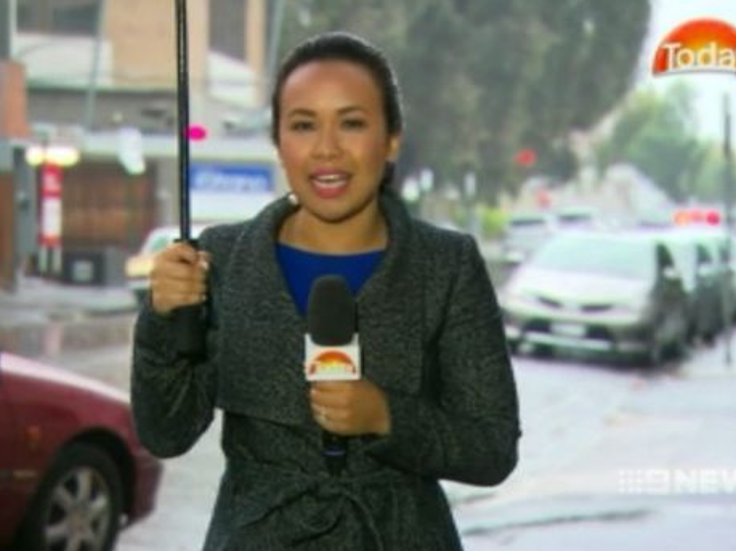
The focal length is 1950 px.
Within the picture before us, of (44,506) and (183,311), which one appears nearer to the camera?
(183,311)

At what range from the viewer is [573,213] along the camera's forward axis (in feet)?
191

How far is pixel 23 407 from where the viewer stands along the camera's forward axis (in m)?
7.57

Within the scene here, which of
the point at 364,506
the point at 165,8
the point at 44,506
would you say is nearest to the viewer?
the point at 364,506

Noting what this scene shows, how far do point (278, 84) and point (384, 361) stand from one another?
0.52 metres

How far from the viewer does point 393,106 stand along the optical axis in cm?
324

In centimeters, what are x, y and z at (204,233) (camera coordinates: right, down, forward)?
(-27, -7, 320)

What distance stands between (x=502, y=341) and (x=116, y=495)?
5211 millimetres

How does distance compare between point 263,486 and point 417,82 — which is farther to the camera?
point 417,82

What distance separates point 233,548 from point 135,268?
91.4ft

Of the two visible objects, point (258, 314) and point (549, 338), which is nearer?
point (258, 314)

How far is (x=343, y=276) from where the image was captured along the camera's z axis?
315 cm

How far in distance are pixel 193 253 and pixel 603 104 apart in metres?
54.3

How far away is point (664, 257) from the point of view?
22.6 metres

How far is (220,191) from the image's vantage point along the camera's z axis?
37.0m

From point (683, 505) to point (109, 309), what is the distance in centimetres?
2189

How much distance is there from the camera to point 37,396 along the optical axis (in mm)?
7687

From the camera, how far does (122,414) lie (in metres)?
8.22

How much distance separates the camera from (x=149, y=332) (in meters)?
3.11

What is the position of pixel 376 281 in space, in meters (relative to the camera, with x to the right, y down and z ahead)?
(0.01, 0.01, 3.11)

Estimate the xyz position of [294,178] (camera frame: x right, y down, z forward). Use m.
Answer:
(-0.12, -0.16, 3.16)

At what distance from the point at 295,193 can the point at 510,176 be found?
53.7 meters

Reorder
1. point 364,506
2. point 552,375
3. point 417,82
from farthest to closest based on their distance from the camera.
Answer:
point 417,82 → point 552,375 → point 364,506
